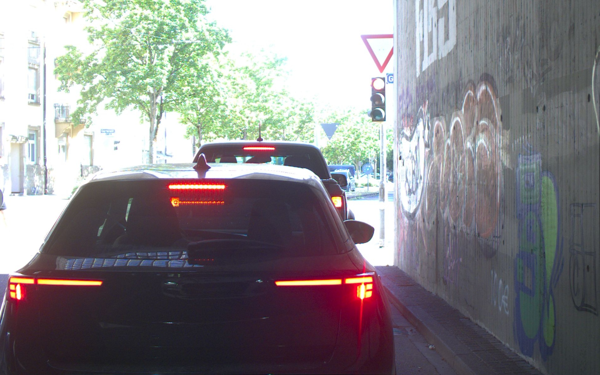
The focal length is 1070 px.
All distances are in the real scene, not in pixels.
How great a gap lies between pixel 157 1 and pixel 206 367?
5193 cm

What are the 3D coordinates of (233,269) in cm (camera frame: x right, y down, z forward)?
(-27, 36, 445)

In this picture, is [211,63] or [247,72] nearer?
[211,63]

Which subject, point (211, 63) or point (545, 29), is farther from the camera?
point (211, 63)

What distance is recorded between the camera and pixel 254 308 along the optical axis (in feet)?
14.0

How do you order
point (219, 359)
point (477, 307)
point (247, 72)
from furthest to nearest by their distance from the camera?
point (247, 72) > point (477, 307) > point (219, 359)

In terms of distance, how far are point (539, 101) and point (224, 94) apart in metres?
53.2

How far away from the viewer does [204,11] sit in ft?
182

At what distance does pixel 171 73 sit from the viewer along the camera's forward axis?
53847 mm

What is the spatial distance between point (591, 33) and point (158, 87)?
53.0 m

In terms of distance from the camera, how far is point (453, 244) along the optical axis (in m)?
11.4

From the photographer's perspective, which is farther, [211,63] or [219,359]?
[211,63]

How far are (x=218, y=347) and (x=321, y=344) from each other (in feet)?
1.35

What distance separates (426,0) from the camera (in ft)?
44.3

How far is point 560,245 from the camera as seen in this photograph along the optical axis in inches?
278

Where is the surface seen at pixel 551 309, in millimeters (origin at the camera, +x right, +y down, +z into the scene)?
(1731, 850, 7305)

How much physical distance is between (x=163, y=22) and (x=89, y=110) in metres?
7.51

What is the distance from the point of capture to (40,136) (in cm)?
5834

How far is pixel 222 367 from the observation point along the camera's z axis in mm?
4317

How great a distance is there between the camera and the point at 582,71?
6.66 m

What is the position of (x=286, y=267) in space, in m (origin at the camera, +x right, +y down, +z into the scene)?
(-0.05, 0.35, 4.44)

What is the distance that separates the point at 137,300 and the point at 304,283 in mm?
674

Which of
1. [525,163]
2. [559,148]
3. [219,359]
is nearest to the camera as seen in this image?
[219,359]
